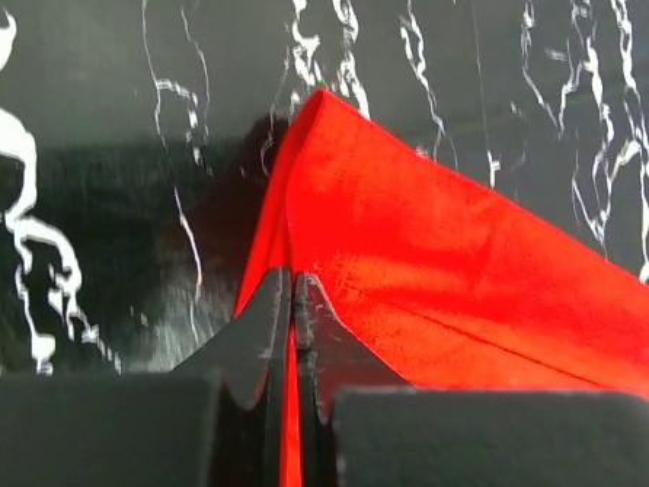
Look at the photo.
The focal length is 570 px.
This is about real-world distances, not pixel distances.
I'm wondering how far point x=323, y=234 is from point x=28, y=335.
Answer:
I'd say 11.1 centimetres.
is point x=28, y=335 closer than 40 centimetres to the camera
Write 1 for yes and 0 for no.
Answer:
1
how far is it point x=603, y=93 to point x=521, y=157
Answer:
About 8.2 centimetres, straight-line.
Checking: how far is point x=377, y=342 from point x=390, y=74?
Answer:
Best guess: 11.7 centimetres.
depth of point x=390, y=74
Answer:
It's 25.1 centimetres away.
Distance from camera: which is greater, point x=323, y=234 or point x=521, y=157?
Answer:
Point x=521, y=157 is more distant.
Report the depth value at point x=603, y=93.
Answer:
Around 33.0 centimetres.
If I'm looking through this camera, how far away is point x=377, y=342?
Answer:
Point x=377, y=342 sits about 24.0 centimetres away.
